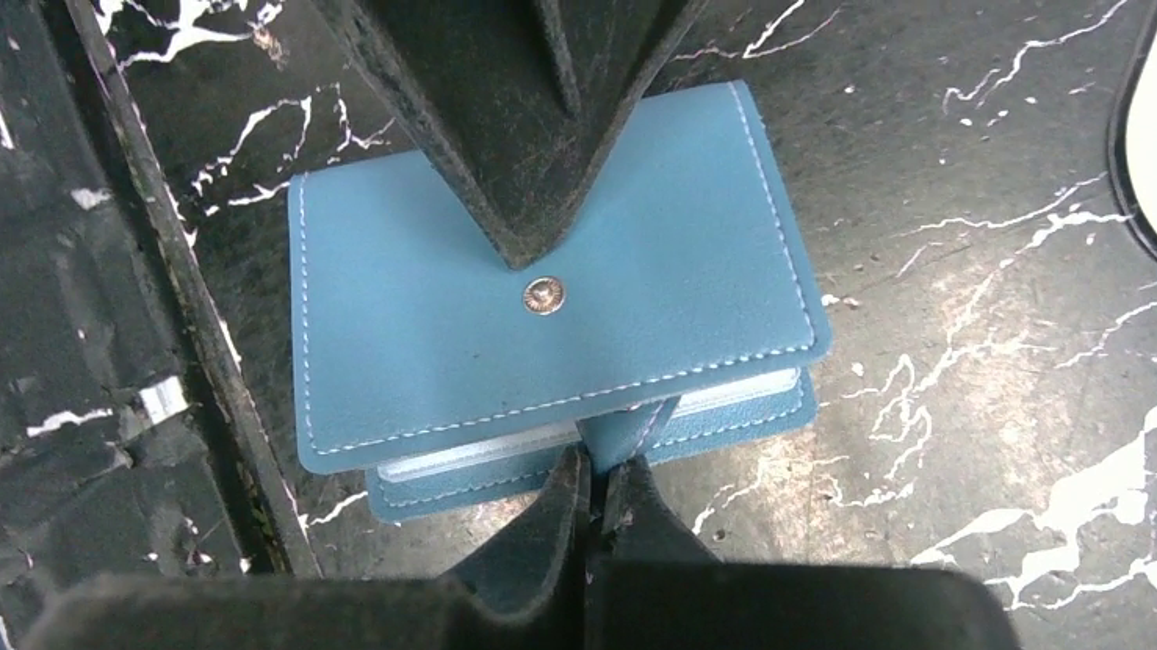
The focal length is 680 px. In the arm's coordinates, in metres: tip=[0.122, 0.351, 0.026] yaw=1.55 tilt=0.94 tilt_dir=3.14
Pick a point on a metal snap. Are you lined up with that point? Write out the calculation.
Metal snap: pixel (544, 293)
Going straight down, the gripper lands at: (607, 460)
Error right in the picture ≈ -0.011 m
Error up in the picture ≈ 0.035 m
Picture right, in the arm's axes = (cos(yaw), sin(yaw)) = (cos(1.55), sin(1.55)) = (0.021, 1.000)
Picture up, in the arm's axes = (-sin(yaw), cos(yaw)) = (-1.000, 0.021)
Move = error right × picture right + error up × picture up = -0.011 × (0.021, 1.000) + 0.035 × (-1.000, 0.021) = (-0.035, -0.010) m
Target = tip + move = (0.122, 0.351) + (-0.035, -0.010) = (0.087, 0.341) m
Length of the move = √((-0.035)² + (-0.010)²) = 0.036 m
Lined up (within 0.02 m)? 0.036 ≥ 0.02, so no
